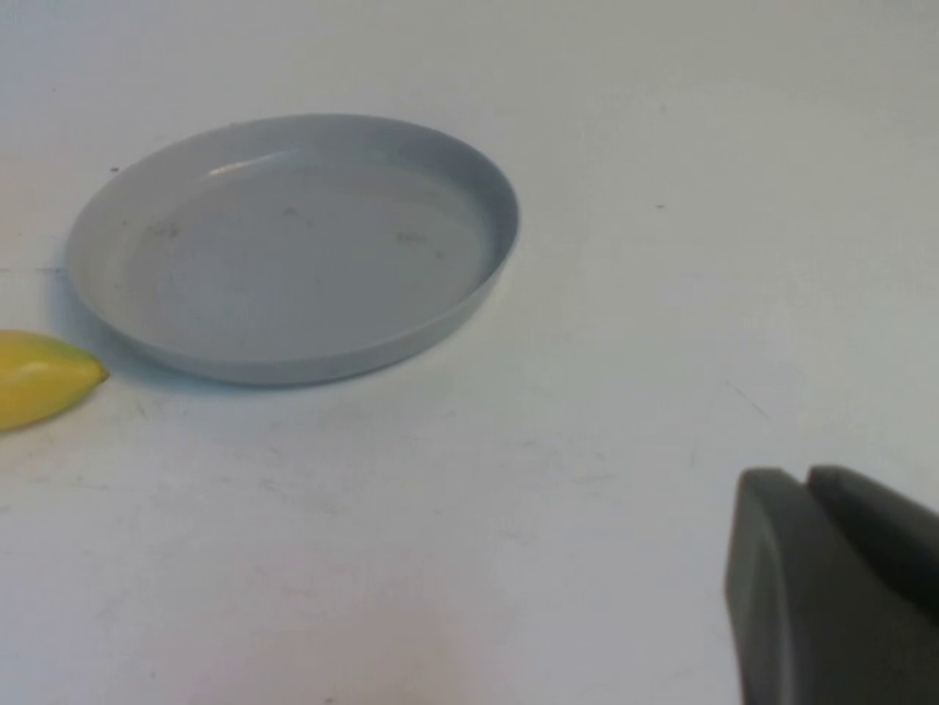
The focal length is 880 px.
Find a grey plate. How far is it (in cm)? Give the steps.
Pixel: (295, 248)
Endpoints: (65, 250), (509, 250)
Size in pixels = 509 − 65 = 444 px
Real size ≈ 18.0 cm
Depth = focal length × real size / size in pixels = 880 × 18.0 / 444 = 35.7 cm
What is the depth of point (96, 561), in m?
0.264
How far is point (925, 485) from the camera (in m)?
0.285
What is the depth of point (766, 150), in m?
0.444
